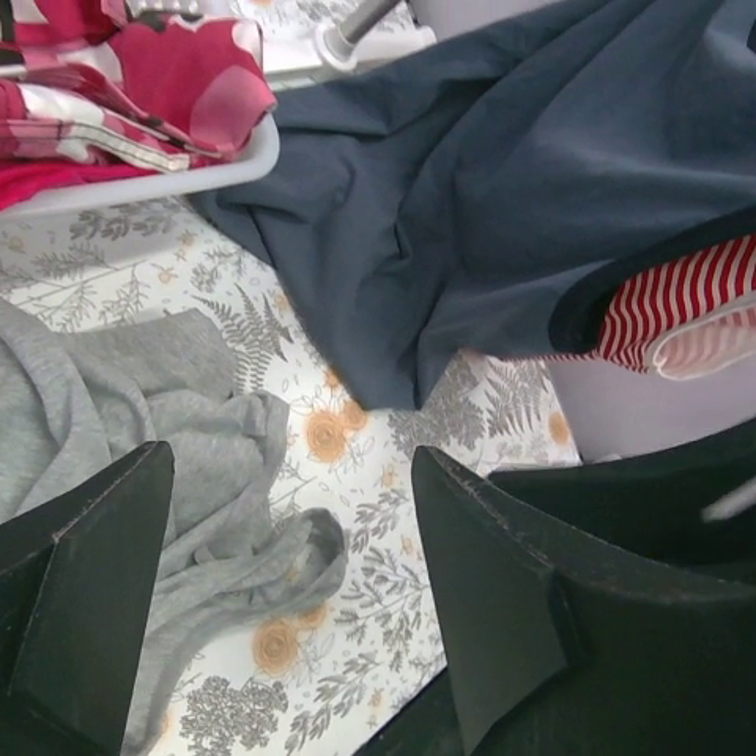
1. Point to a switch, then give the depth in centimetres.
I can't answer that: there isn't a switch in the photo.
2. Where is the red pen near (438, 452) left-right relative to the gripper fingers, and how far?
I don't see any red pen in this image.
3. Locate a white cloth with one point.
(325, 430)
